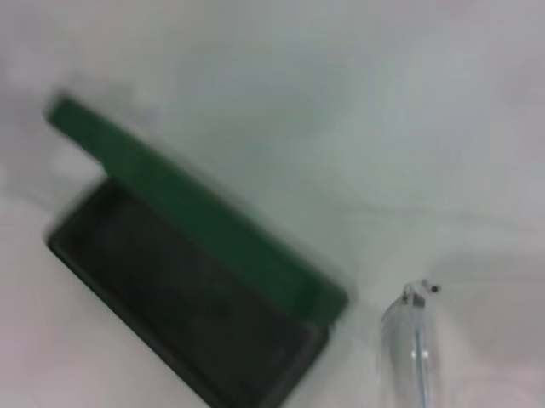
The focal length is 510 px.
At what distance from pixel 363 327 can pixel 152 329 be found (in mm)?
100

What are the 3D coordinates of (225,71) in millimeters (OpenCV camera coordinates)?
(-32, -80, 310)

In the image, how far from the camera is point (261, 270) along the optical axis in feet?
0.605

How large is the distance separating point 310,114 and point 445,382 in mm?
153

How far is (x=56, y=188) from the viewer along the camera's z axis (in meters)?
0.297

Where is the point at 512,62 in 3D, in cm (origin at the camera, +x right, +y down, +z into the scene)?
(12.9, -7.9, 28.7)

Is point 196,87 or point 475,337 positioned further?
point 196,87

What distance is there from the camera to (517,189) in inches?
10.04

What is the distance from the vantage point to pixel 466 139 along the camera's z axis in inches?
10.64

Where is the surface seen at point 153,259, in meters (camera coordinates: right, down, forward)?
(-0.063, 0.028, 0.262)

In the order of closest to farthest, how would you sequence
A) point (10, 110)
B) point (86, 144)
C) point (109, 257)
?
point (86, 144) < point (109, 257) < point (10, 110)

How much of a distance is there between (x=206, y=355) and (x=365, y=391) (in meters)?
0.073

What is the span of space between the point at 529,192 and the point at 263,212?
131 millimetres

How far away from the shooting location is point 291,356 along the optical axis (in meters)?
0.234

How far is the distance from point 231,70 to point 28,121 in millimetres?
132

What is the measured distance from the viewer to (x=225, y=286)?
251 mm

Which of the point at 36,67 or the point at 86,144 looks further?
the point at 36,67

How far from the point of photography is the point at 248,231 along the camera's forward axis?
190mm

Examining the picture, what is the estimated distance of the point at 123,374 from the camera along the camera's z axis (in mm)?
243

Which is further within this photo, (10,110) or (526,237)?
(10,110)

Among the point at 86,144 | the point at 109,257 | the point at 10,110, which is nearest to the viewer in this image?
the point at 86,144

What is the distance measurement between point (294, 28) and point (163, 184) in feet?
0.526

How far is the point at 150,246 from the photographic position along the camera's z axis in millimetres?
266
